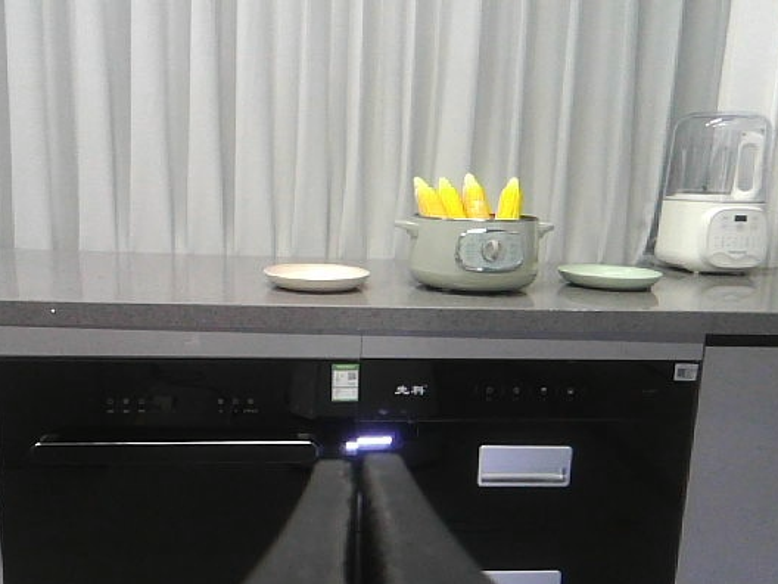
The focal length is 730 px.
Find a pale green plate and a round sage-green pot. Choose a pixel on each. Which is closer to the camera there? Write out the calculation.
Pale green plate: at (609, 273), depth ≈ 152.9 cm
Round sage-green pot: at (476, 254), depth ≈ 126.9 cm
Compare the depths: 126.9 < 152.9
Closer to the camera: round sage-green pot
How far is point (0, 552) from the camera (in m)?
1.209
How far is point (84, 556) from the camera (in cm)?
122.2
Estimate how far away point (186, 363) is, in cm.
118.1
